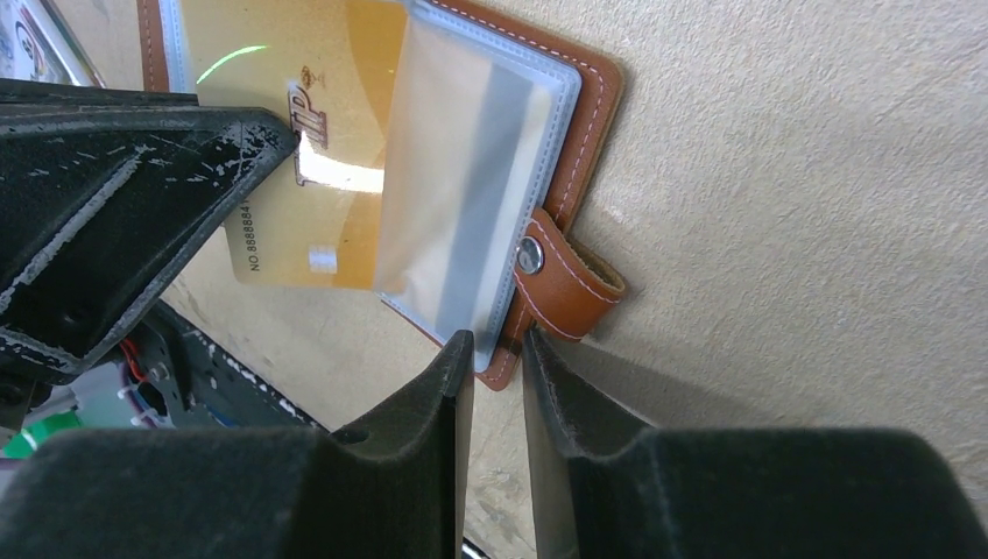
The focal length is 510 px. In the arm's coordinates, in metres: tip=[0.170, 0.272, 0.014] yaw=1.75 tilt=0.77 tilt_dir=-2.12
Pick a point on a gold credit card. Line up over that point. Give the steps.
Gold credit card: pixel (300, 61)
Where the gripper would land: (498, 339)
Error right in the image ≈ -0.055 m
Error up in the image ≈ 0.076 m
Image right, in the arm's axes = (cos(yaw), sin(yaw)) = (cos(1.75), sin(1.75)) = (-0.178, 0.984)
Image up, in the arm's axes = (-sin(yaw), cos(yaw)) = (-0.984, -0.178)
Move = error right × image right + error up × image up = -0.055 × (-0.178, 0.984) + 0.076 × (-0.984, -0.178) = (-0.065, -0.068) m
Goal = tip + move = (0.170, 0.272) + (-0.065, -0.068) = (0.105, 0.204) m
Length of the move = √((-0.065)² + (-0.068)²) = 0.094 m
Lined up before moving (within 0.02 m)? 0.094 ≥ 0.02, so no
